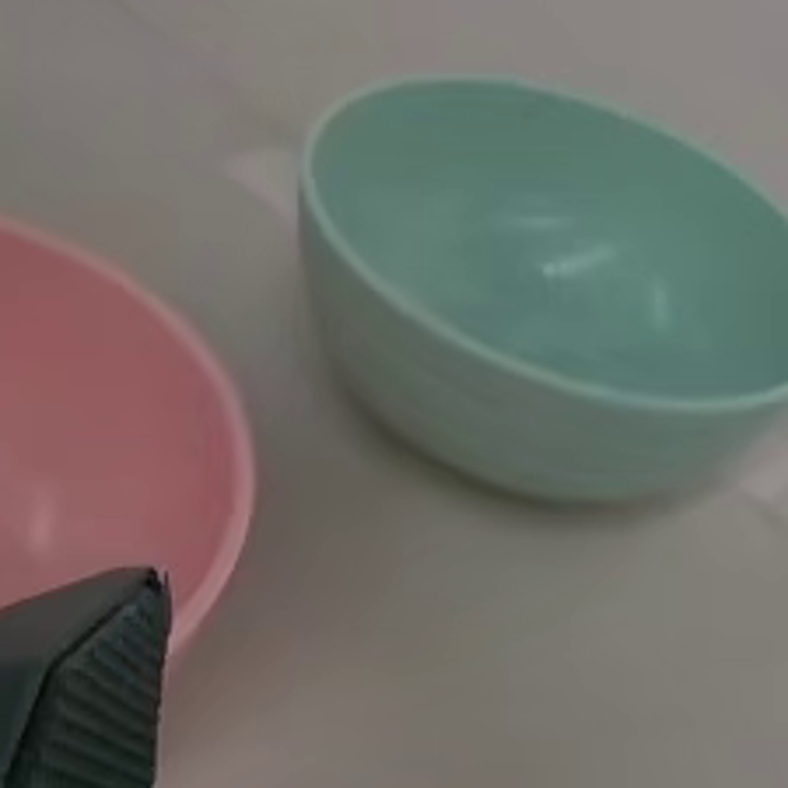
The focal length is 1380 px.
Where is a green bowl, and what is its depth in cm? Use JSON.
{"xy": [569, 302], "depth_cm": 37.5}
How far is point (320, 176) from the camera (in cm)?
31.1
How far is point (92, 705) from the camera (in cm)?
8.1
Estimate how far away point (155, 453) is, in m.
0.26
